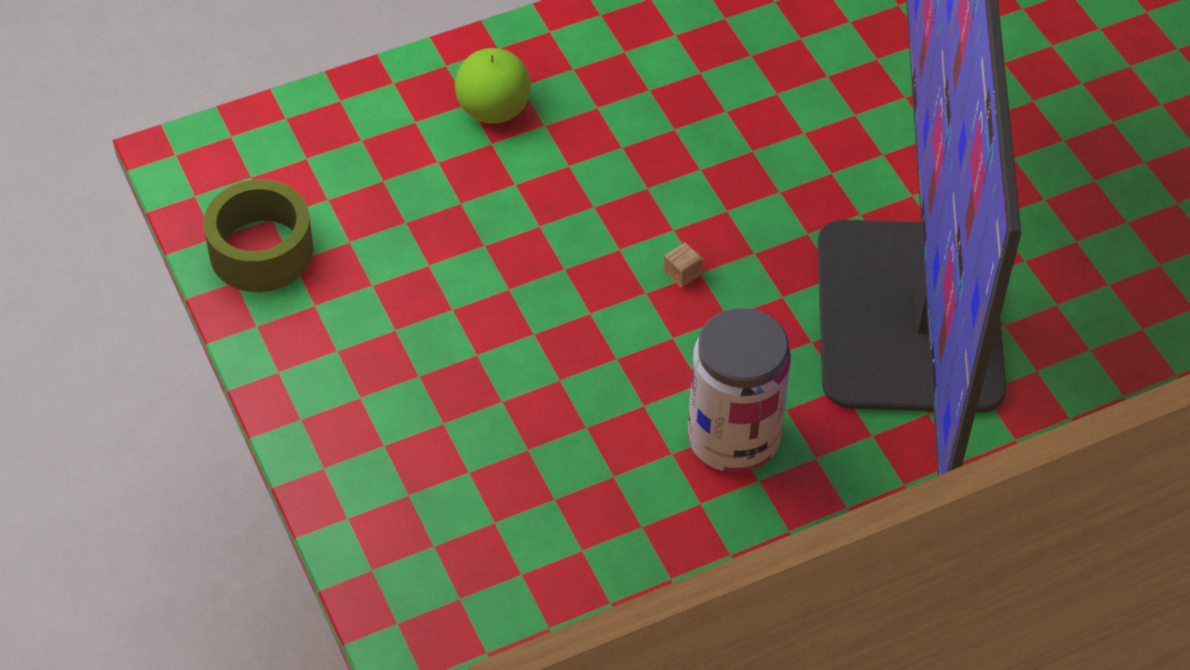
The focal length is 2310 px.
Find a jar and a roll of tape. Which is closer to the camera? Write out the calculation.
Jar: at (739, 389), depth ≈ 198.6 cm
Roll of tape: at (255, 208), depth ≈ 224.2 cm
Comparison: 198.6 < 224.2
Closer: jar
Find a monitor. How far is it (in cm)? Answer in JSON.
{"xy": [958, 244], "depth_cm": 186.3}
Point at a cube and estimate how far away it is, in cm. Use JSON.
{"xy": [682, 264], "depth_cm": 219.8}
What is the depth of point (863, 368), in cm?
214.9
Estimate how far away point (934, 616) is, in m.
1.551
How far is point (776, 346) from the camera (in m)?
1.994
